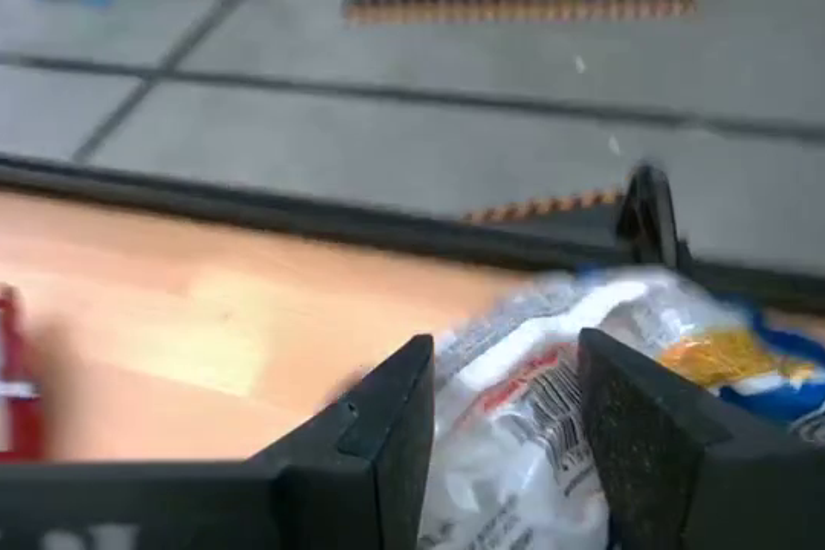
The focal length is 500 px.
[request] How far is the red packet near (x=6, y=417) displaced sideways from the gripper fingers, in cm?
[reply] 21.9 centimetres left.
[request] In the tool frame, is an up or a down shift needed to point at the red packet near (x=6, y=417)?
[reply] Down.
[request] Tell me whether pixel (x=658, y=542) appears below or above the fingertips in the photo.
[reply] Below.
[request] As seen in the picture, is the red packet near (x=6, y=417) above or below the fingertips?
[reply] Below.
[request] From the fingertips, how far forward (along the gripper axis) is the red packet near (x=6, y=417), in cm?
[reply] 9.2 centimetres.
